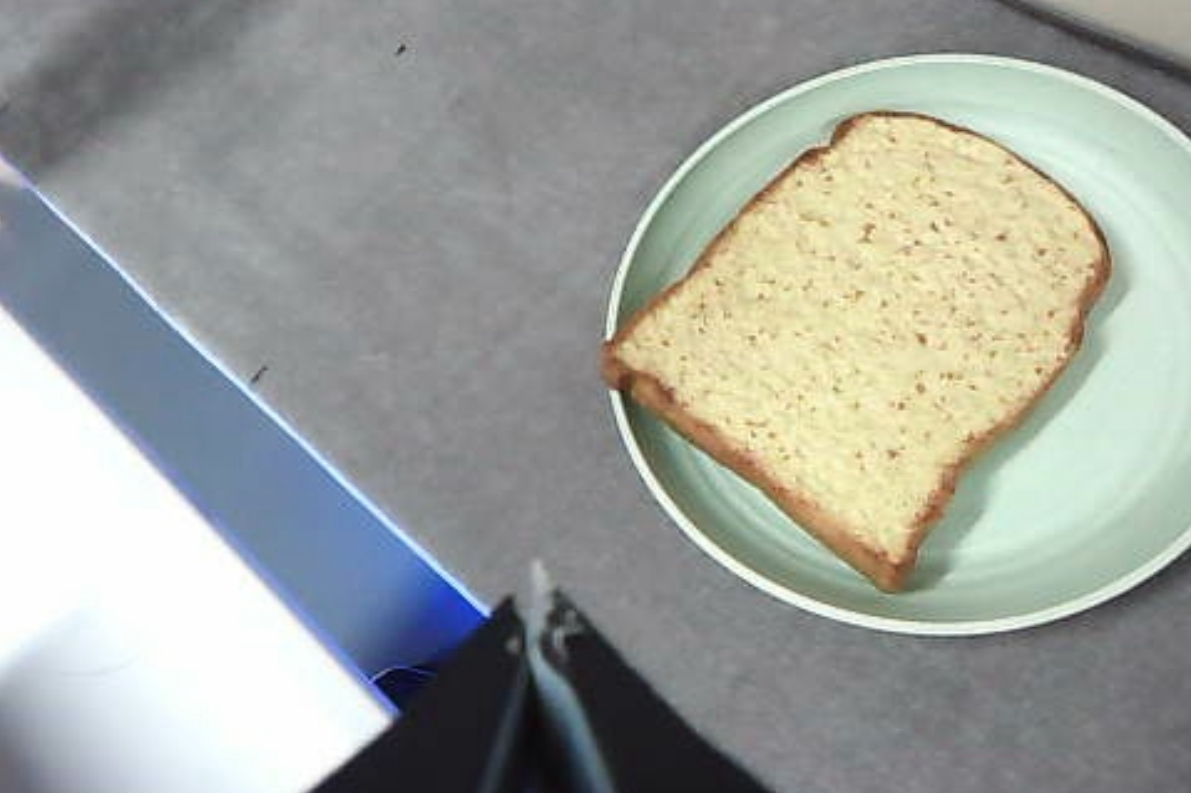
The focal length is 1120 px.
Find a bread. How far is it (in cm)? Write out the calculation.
Position in the image: (891, 304)
Edges: (740, 214), (1016, 422)
Size in the image = sqrt((1016 - 740)^2 + (422 - 214)^2) = 346 px
Physical size: about 10.9 cm
Depth = focal length * physical size / size in the image = 1120 * 10.9 / 346 = 35.3 cm
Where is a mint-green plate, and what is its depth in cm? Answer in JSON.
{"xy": [1140, 448], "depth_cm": 33.8}
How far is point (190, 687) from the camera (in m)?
0.396
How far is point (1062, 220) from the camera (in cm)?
35.6
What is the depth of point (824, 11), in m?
0.431
